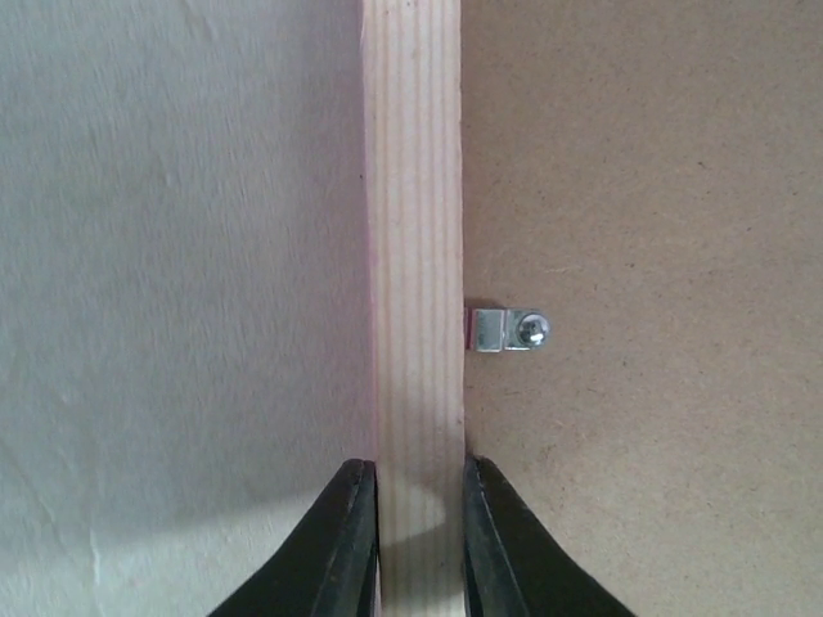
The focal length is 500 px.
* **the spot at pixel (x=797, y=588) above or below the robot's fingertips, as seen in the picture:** below
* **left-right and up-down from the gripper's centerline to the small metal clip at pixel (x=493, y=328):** right 1.3 centimeters; up 3.0 centimeters
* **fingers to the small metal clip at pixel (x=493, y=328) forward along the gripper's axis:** 0.9 centimeters
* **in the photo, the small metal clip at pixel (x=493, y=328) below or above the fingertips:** above
